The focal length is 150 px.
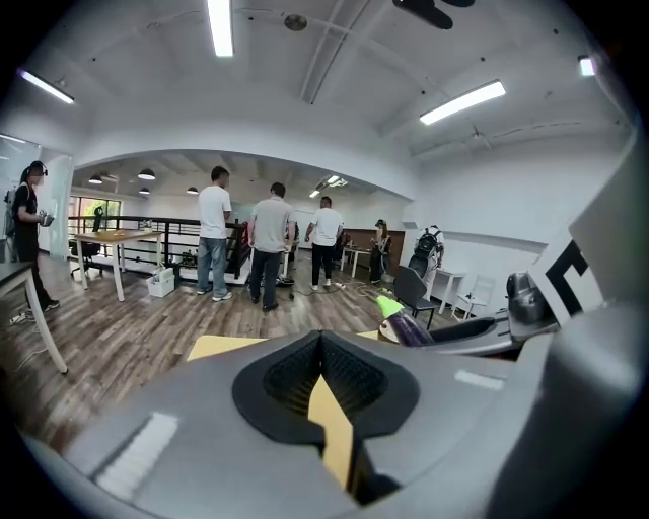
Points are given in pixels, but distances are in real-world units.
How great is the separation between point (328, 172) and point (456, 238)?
2905 millimetres

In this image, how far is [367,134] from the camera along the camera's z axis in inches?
102.26

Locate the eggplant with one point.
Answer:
(407, 326)

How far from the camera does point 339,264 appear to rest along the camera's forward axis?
5.63 meters

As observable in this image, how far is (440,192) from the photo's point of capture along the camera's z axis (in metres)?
2.76

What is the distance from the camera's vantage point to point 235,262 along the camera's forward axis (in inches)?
92.78

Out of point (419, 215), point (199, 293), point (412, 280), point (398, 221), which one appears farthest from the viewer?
point (398, 221)

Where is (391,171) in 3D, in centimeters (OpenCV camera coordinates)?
(153.0, -187.4, 292.4)

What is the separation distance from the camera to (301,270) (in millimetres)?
3967

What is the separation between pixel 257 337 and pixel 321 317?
807mm

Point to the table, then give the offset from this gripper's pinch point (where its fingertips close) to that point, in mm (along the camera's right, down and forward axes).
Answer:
[217, 347], offset (-251, 156, 175)

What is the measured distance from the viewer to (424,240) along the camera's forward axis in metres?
2.31

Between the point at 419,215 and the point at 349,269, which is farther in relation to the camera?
the point at 349,269

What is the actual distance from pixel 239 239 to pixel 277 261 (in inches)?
41.45

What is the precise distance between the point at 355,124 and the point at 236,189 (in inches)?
205.39

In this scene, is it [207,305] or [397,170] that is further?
[397,170]

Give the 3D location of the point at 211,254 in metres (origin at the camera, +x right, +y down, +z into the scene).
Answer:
(-1.381, -0.029, 1.674)

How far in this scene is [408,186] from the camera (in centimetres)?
312.3

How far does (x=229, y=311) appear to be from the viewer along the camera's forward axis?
153.3cm
